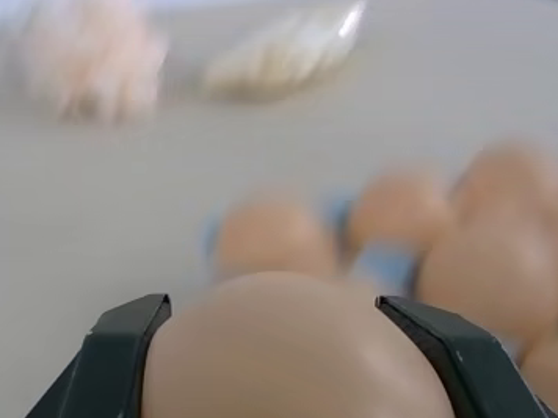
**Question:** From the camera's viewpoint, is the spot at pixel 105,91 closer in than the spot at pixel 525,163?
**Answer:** no

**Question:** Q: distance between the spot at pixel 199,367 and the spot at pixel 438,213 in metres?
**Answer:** Roughly 0.151 m in a straight line.

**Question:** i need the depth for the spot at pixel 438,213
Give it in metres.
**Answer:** 0.205 m.

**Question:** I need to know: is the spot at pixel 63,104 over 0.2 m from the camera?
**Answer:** yes

